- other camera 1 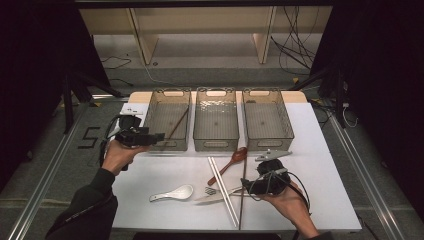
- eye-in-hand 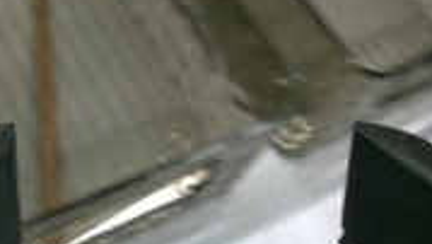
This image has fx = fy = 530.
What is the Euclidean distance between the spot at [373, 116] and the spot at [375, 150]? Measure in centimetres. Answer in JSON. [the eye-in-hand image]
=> {"value_cm": 19.2}
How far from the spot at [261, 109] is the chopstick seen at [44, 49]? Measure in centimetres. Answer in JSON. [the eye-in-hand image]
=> {"value_cm": 11.7}
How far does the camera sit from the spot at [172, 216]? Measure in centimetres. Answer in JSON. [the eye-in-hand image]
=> {"value_cm": 23.2}
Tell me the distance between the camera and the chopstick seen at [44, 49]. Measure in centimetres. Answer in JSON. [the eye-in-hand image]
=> {"value_cm": 25.6}
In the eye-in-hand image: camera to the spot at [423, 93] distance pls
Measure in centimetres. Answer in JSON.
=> {"value_cm": 30.4}
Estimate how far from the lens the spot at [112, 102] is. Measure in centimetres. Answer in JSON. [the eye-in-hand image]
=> {"value_cm": 25.3}
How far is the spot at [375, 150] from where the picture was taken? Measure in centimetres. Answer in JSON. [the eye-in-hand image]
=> {"value_cm": 9.6}
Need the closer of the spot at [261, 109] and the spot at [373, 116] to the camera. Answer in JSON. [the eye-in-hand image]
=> {"value": "spot at [261, 109]"}
